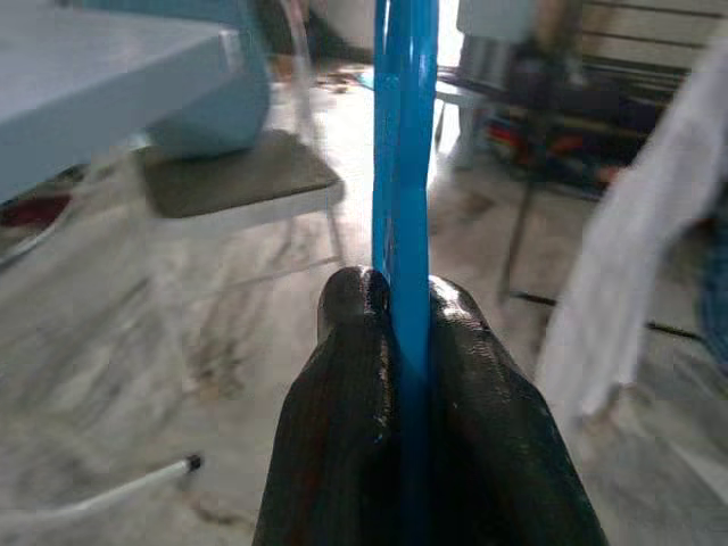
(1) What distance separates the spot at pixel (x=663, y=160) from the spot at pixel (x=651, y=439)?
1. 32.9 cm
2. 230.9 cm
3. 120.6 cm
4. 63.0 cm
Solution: 4. 63.0 cm
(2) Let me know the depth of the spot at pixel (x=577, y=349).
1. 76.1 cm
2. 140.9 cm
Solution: 1. 76.1 cm
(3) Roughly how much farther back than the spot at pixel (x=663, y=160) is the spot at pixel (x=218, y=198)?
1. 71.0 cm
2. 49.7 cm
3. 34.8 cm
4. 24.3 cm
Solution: 4. 24.3 cm
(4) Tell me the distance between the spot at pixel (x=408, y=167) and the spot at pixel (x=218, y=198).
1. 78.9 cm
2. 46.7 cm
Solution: 1. 78.9 cm
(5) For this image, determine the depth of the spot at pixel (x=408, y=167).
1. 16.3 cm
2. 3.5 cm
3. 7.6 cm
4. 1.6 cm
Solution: 3. 7.6 cm
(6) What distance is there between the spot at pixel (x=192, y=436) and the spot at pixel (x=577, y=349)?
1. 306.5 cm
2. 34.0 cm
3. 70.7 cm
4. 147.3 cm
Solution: 3. 70.7 cm
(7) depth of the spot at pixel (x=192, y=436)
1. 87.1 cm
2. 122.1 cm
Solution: 1. 87.1 cm
